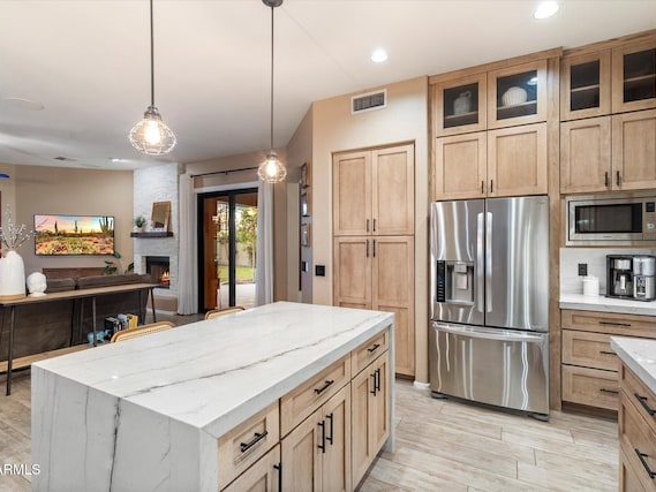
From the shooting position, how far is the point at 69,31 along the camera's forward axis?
2.44 metres

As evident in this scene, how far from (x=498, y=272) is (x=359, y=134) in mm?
1860

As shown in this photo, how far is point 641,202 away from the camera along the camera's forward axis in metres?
2.57

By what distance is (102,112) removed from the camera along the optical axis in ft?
13.1

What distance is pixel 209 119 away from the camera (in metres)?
4.23

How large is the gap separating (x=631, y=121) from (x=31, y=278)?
546 cm

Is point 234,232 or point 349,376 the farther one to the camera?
point 234,232

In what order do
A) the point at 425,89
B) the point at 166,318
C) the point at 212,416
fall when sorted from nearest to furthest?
the point at 212,416
the point at 425,89
the point at 166,318

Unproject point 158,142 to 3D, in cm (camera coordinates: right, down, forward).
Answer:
(-94, -58, 185)

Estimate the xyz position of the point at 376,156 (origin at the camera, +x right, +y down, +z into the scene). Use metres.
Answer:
(0.48, -0.90, 3.35)

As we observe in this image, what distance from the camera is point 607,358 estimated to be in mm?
2520

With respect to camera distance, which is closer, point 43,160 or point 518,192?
point 518,192

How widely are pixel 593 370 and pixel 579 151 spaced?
5.59ft

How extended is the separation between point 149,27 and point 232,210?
3883 millimetres

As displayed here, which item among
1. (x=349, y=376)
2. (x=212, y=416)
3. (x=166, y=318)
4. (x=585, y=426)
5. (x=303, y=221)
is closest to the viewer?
(x=212, y=416)

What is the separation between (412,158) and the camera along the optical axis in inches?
125

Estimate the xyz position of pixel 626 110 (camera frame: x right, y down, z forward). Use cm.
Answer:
(226, -103, 254)

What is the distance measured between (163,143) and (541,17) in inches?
104

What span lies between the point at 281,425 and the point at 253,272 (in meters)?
5.09

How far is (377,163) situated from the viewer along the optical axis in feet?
11.0

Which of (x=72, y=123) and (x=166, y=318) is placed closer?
(x=72, y=123)

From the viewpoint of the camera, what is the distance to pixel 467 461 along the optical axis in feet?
6.89

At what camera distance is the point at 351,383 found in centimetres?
161
